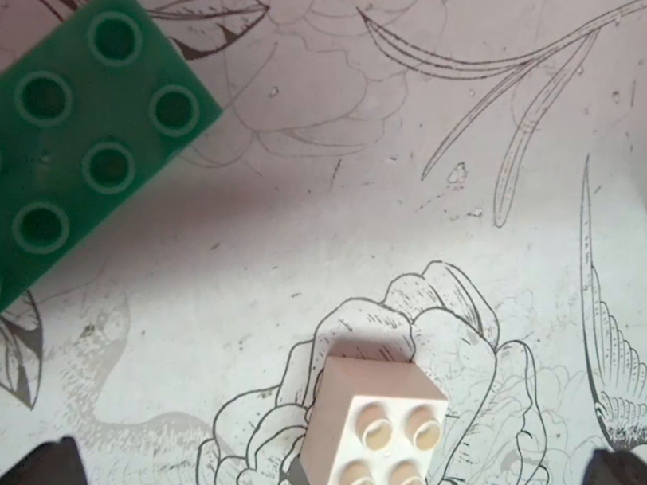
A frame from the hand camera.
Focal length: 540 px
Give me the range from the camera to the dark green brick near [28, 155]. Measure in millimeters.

99 millimeters

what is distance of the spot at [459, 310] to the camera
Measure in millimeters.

174 millimeters

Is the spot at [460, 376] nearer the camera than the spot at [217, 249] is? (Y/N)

N

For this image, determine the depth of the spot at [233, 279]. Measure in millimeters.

144 millimeters

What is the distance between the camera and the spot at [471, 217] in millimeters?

165 millimeters

